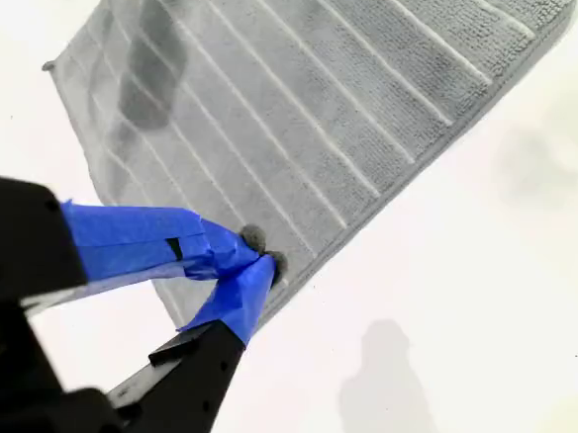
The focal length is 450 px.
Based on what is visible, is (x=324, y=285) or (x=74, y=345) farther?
(x=74, y=345)

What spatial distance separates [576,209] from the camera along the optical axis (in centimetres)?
18.9

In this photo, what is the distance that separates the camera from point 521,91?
201mm

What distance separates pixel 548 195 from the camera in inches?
7.66

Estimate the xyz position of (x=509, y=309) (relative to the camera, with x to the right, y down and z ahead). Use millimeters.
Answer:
(100, 42, 201)

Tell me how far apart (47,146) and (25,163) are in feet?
0.101

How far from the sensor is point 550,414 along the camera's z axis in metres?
0.191

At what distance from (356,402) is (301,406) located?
3.3 centimetres

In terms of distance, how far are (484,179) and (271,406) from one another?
17.0 centimetres

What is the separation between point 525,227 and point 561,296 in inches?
1.28

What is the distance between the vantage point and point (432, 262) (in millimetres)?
219

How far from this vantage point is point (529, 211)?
0.651 ft

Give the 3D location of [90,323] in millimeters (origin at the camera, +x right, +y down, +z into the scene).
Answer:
(-140, 76, 322)

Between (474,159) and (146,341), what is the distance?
0.752 ft

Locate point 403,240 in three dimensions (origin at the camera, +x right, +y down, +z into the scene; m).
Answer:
(0.058, 0.012, 0.227)

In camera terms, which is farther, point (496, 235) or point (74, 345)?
point (74, 345)

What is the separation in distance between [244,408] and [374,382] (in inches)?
3.27

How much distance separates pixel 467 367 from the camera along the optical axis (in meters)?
0.209

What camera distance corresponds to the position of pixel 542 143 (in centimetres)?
19.6

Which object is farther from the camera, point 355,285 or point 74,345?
point 74,345

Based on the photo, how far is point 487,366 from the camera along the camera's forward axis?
205 mm
